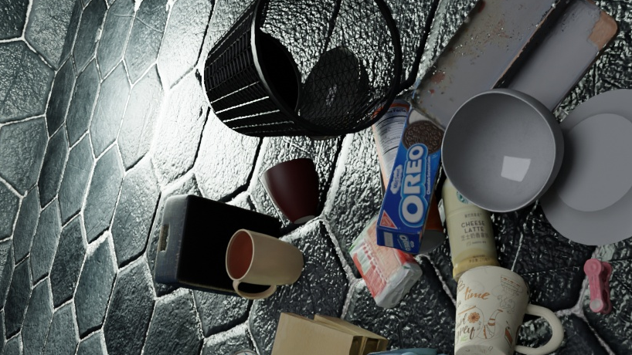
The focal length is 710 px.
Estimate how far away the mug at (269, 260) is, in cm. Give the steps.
Edges: (225, 264), (304, 264)
Real size ≈ 12.7 cm
Size in pixels = 304 − 225 = 79 px
Distance from the camera = focal length × real size ÷ size in pixels = 710 × 12.7 ÷ 79 = 114.1 cm
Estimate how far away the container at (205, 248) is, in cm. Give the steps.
Edges: (164, 204), (280, 235)
Real size ≈ 19.8 cm
Size in pixels = √((280 − 164)² + (235 − 204)²) = 120 px
Distance from the camera = focal length × real size ÷ size in pixels = 710 × 19.8 ÷ 120 = 117.2 cm
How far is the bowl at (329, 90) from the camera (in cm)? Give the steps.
Edges: (341, 46), (341, 134)
Real size ≈ 13.7 cm
Size in pixels = 134 − 46 = 88 px
Distance from the camera = focal length × real size ÷ size in pixels = 710 × 13.7 ÷ 88 = 110.5 cm
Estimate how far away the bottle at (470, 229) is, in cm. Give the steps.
Edges: (447, 178), (464, 272)
Real size ≈ 11.6 cm
Size in pixels = √((464 − 447)² + (272 − 178)²) = 96 px
Distance from the camera = focal length × real size ÷ size in pixels = 710 × 11.6 ÷ 96 = 85.8 cm
